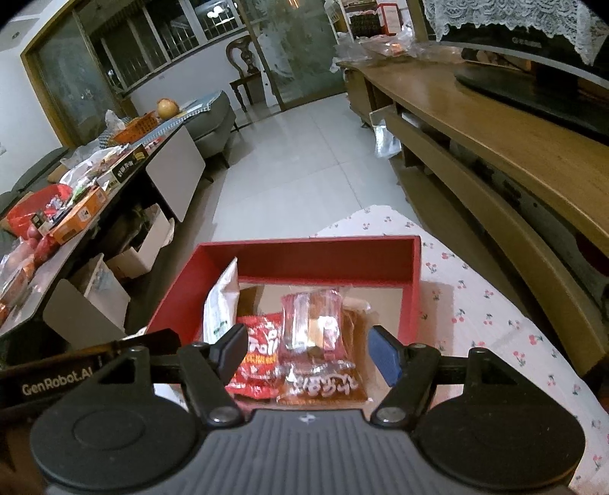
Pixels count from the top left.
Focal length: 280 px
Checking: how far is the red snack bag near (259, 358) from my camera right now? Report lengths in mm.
279 mm
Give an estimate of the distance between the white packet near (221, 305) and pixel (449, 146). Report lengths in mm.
438 mm
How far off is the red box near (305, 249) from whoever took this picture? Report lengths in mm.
317 mm
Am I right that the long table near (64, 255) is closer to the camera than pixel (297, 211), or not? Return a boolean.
True
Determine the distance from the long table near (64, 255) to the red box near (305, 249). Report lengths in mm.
567 mm
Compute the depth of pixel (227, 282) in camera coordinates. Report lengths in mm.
329 mm
